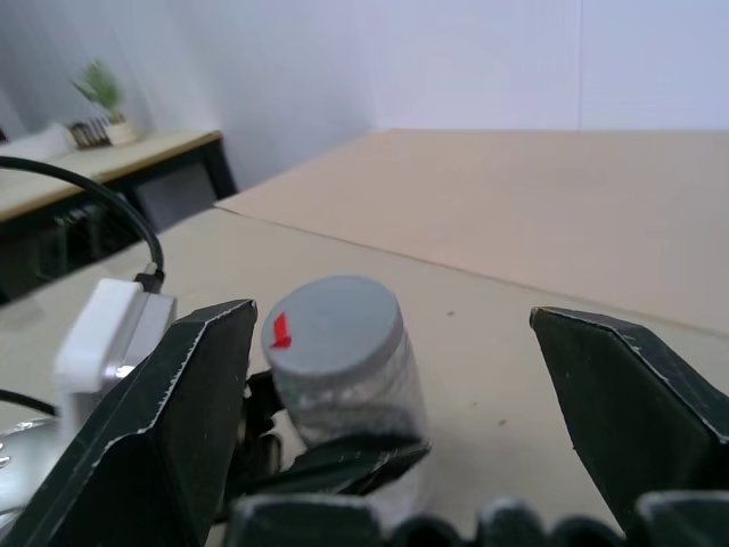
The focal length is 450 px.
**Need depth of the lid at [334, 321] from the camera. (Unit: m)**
0.176

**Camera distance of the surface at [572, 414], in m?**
0.087

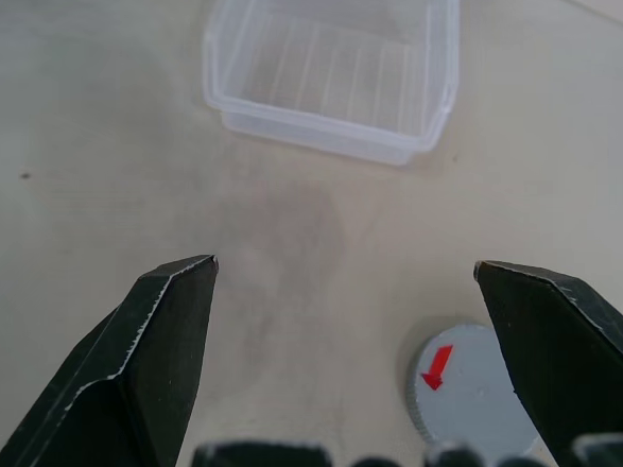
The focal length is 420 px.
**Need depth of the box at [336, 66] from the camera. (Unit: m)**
0.237

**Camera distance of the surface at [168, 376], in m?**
0.070

